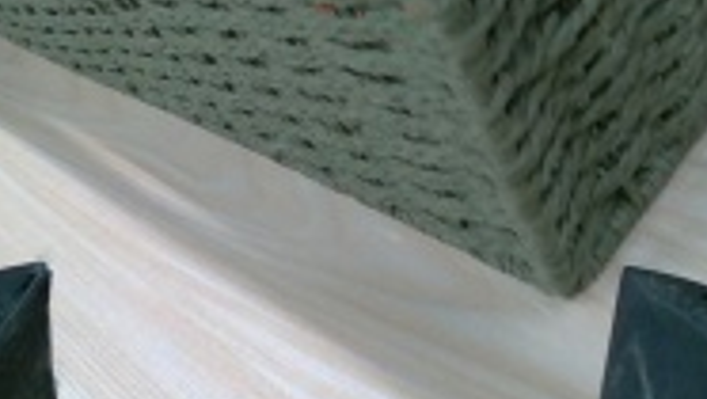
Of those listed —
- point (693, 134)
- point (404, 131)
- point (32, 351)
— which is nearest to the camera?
point (32, 351)

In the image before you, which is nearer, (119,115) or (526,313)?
(526,313)

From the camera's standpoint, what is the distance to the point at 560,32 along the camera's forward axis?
168 mm

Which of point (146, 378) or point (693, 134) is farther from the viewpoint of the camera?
point (146, 378)

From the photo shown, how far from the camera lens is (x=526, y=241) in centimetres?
19.4

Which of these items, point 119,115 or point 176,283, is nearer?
point 176,283

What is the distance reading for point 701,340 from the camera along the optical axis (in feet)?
0.28

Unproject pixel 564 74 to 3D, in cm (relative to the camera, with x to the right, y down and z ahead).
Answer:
(4.1, -2.5, 17.4)

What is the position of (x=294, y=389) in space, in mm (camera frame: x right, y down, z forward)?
(-17, 54, 231)

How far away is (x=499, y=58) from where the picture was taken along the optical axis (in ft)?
0.52

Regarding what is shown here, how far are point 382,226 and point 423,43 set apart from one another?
10.2cm

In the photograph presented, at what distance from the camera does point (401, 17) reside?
6.06 inches

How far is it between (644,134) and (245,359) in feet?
0.41

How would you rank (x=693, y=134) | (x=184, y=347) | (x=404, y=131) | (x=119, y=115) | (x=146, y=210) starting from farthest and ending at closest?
(x=119, y=115), (x=146, y=210), (x=184, y=347), (x=693, y=134), (x=404, y=131)

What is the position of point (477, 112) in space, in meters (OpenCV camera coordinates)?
(0.023, -0.016, 0.162)

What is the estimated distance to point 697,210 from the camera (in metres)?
0.21

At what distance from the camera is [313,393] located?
0.744ft

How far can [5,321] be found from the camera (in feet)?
0.26

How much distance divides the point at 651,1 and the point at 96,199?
0.720ft

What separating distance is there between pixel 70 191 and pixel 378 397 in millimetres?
181

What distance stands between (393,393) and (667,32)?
107 mm

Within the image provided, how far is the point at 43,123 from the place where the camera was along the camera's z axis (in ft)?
1.24
